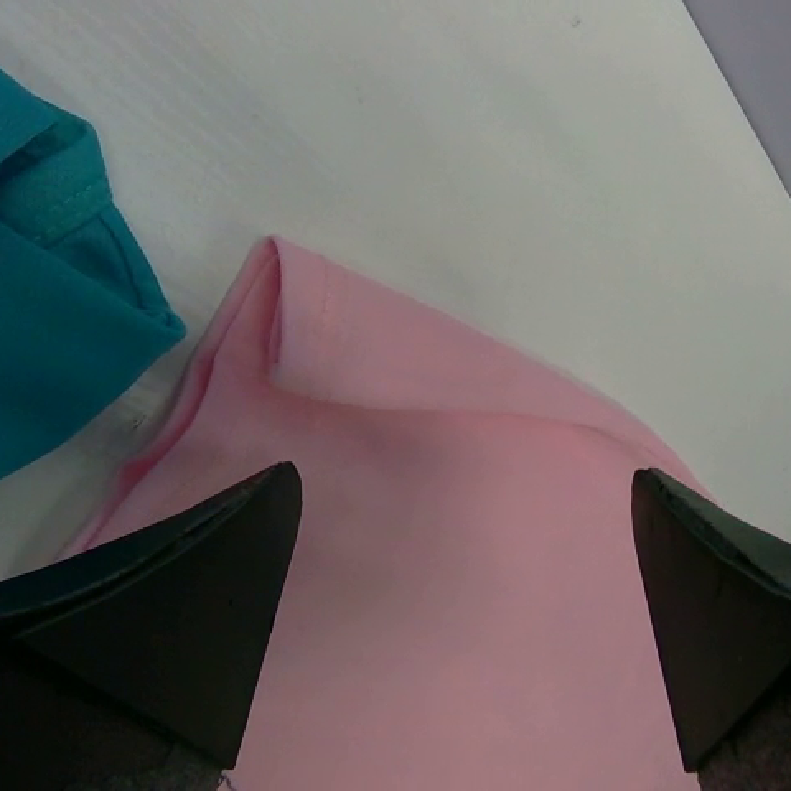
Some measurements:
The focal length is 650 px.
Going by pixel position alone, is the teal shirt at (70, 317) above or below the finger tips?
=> Above.
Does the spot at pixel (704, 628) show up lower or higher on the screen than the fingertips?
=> Lower.
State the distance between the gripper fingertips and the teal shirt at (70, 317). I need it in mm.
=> 89 mm.
